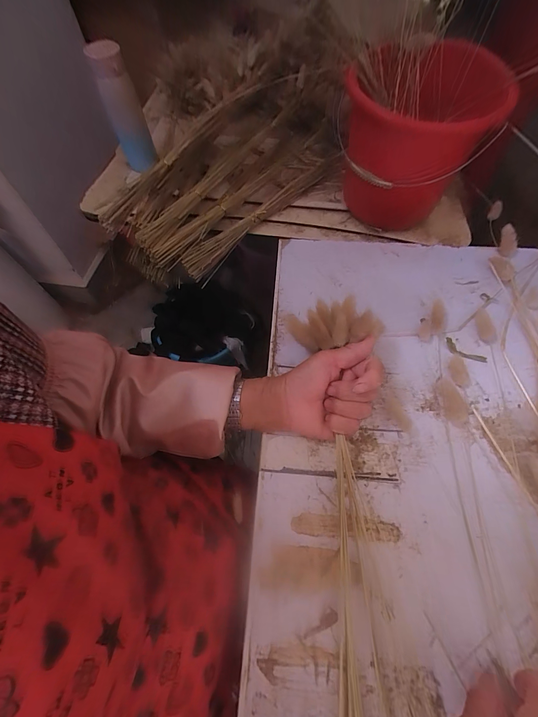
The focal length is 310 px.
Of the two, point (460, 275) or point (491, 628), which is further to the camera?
point (460, 275)

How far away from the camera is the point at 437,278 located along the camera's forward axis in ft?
1.462

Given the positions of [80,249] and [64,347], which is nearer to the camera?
[64,347]

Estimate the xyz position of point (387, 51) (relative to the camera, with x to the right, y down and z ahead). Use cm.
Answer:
(17.3, -44.8, 44.7)

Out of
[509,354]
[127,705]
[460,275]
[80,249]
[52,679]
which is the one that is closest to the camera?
[52,679]

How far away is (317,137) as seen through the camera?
2.153 ft

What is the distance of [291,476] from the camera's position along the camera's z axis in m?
0.318

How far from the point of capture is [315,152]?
2.232ft

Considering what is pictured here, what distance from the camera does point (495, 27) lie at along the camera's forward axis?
15.74 inches

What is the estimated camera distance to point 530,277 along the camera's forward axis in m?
0.433

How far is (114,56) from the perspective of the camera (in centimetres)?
46.0

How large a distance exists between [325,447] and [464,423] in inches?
6.19

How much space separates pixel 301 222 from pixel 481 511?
0.522 meters

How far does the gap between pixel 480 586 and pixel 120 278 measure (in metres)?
1.150

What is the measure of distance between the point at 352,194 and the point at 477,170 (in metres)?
0.275

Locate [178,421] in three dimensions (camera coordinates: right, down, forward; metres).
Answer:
(-0.090, 0.062, 0.302)

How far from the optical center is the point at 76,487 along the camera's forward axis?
0.177 metres

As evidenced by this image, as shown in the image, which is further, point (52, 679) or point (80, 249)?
point (80, 249)

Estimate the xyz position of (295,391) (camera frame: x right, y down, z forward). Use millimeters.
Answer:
(27, 33, 310)

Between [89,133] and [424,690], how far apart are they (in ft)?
3.089

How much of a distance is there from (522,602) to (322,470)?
0.195 m

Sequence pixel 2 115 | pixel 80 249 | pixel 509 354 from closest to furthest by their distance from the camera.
1. pixel 509 354
2. pixel 2 115
3. pixel 80 249

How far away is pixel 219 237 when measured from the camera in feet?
1.814
